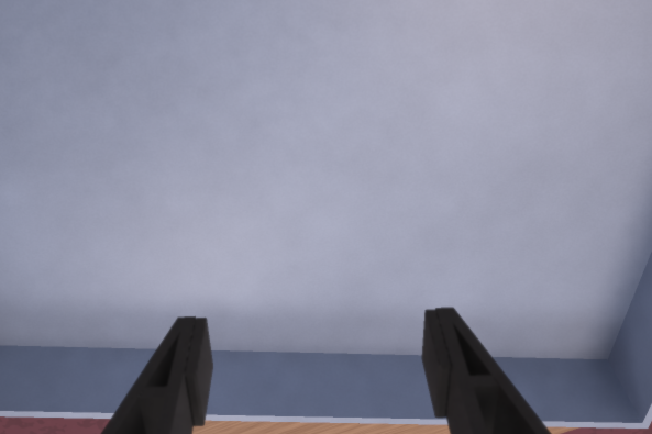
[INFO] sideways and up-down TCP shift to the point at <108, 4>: Left by 0.066 m, up by 0.038 m.
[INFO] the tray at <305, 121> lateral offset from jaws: Left by 0.001 m.
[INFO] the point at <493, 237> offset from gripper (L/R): Right by 0.076 m.
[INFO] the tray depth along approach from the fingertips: 0.114 m.
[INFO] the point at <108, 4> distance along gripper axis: 0.112 m.
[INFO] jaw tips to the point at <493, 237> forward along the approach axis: 0.117 m.
